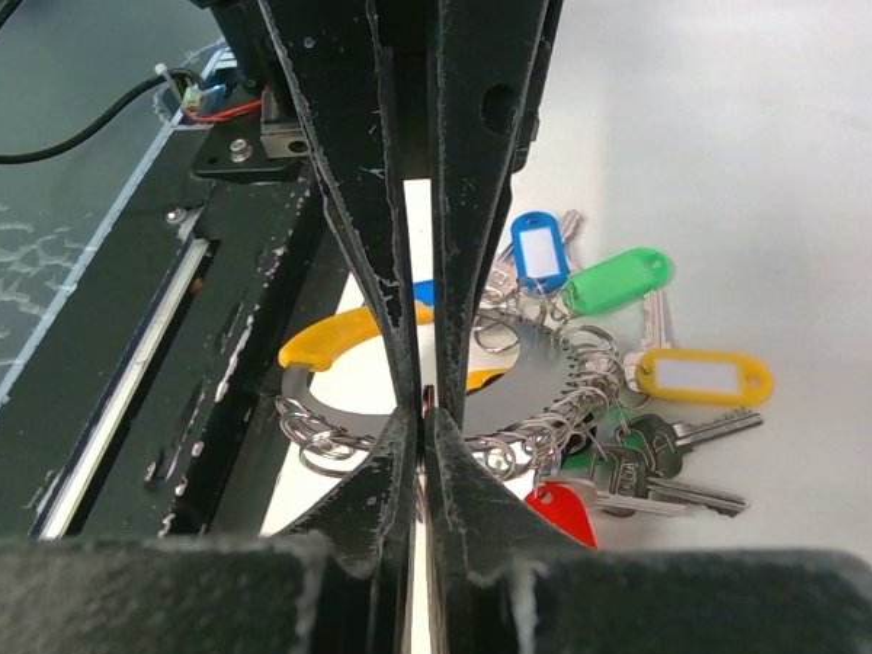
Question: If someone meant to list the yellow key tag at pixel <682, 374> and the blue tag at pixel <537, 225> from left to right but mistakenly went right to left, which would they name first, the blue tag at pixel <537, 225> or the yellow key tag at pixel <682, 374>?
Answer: The yellow key tag.

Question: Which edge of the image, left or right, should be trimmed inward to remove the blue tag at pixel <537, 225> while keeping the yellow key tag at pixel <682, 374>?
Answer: Left.

